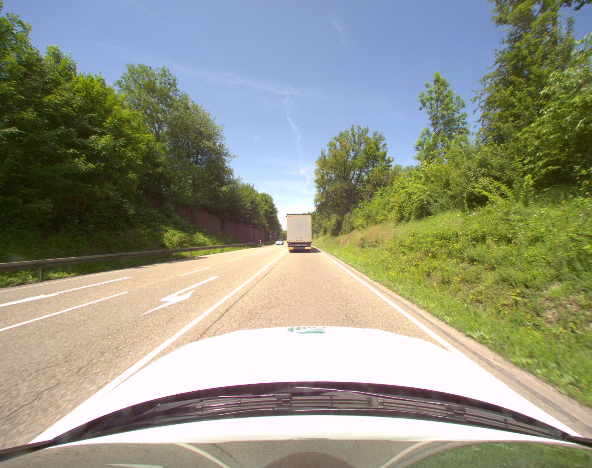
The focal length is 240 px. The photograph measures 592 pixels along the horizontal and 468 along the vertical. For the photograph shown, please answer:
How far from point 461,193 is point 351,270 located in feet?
19.3

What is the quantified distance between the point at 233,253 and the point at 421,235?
19.9 metres

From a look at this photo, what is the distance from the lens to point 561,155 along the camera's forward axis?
21.2 ft

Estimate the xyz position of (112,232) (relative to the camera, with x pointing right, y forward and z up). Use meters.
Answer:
(-12.12, 16.27, 0.09)

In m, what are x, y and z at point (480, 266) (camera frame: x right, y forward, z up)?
(4.82, 6.11, -0.83)

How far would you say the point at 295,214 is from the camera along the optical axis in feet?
78.1

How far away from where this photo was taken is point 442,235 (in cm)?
864

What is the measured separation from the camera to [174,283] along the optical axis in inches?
334

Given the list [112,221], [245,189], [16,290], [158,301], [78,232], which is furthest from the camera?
[245,189]

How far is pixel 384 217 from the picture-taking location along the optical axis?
19.0m

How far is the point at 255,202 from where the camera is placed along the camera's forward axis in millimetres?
59579

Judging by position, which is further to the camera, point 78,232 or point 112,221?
point 112,221

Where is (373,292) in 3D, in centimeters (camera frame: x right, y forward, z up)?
(209, 639, -156)

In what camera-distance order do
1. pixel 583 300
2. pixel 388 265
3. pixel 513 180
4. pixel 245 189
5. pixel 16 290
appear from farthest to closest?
pixel 245 189
pixel 388 265
pixel 513 180
pixel 16 290
pixel 583 300

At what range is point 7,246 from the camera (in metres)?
10.5

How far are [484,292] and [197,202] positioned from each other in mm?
33309

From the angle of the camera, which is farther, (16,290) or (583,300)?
(16,290)

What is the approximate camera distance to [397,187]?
2269cm

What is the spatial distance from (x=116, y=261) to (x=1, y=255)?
16.5 feet

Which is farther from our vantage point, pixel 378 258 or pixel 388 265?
pixel 378 258

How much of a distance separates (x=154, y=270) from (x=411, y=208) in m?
15.5

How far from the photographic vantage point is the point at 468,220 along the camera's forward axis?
899 cm

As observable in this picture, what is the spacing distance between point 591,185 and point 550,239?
8.68 feet
